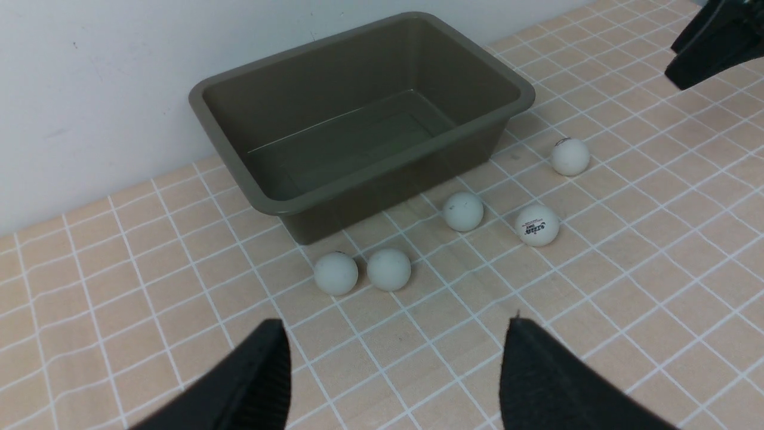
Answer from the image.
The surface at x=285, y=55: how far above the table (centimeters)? 9.3
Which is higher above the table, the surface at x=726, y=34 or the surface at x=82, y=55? surface at x=726, y=34
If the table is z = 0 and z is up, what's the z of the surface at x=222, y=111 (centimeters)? 6.0
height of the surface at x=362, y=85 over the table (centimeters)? 3.1
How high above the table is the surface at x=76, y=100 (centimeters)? 11.3
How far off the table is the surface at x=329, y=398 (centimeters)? 0.0
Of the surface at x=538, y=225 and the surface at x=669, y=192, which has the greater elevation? surface at x=538, y=225
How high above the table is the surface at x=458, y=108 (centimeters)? 2.0
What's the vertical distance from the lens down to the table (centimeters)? 41.3
